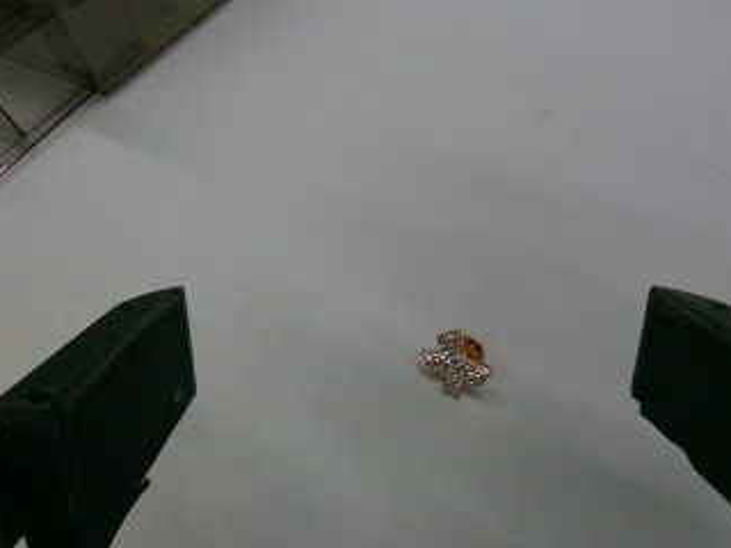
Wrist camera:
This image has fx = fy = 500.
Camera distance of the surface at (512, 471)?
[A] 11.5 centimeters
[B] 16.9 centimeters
A
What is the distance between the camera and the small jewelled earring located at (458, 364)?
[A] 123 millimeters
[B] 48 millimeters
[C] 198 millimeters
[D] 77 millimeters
A
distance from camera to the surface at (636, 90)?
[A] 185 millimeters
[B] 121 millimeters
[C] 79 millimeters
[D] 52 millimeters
A
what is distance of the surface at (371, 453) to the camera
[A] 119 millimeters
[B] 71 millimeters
A
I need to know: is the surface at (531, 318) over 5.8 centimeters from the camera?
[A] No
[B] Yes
B
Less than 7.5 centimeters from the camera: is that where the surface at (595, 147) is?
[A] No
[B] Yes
A
